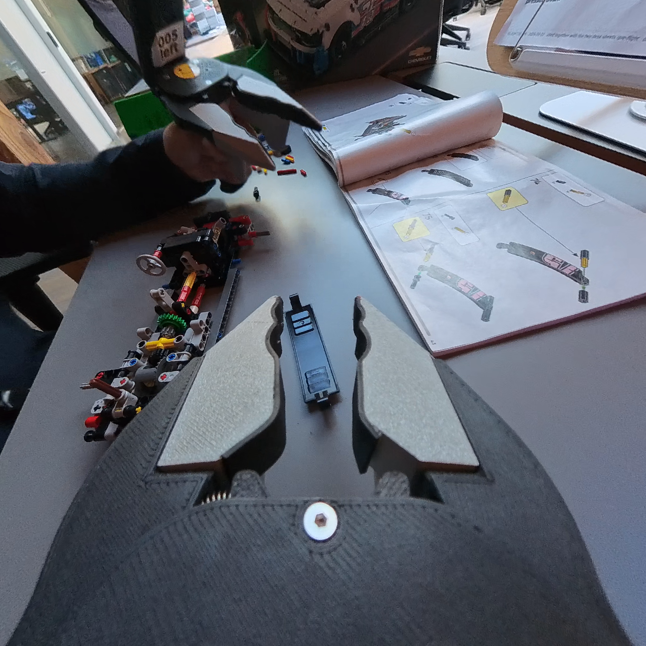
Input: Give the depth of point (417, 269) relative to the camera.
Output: The depth is 9.4 inches.
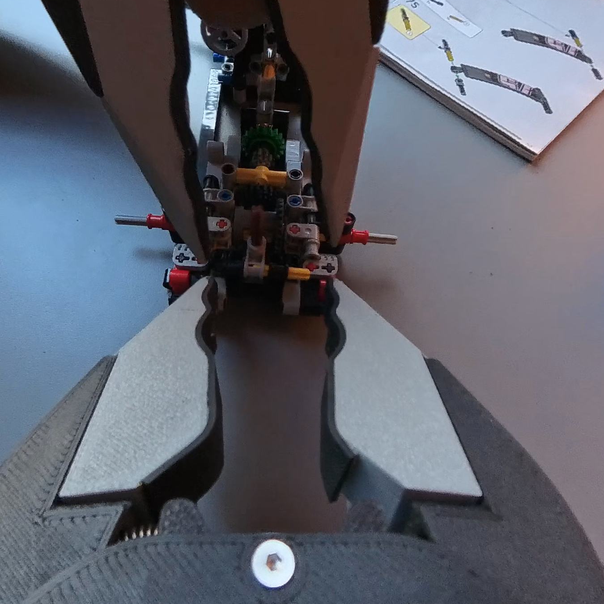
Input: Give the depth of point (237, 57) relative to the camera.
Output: The depth is 7.6 inches.
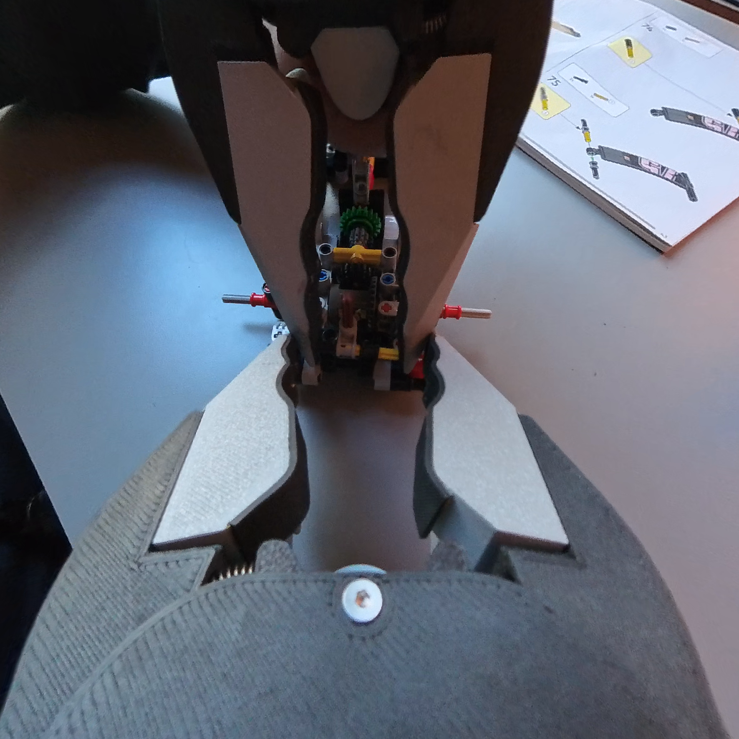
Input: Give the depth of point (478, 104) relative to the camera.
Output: The depth is 3.5 inches.
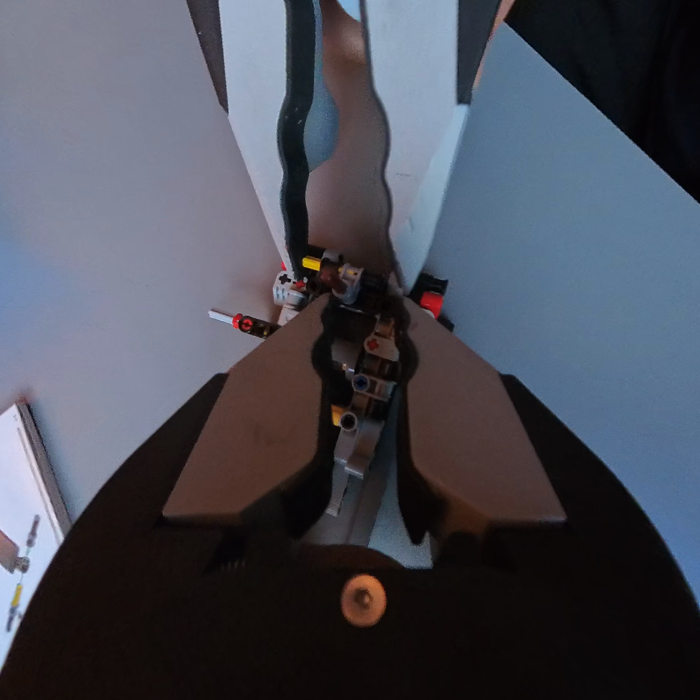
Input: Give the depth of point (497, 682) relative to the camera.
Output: The depth is 1.7 inches.
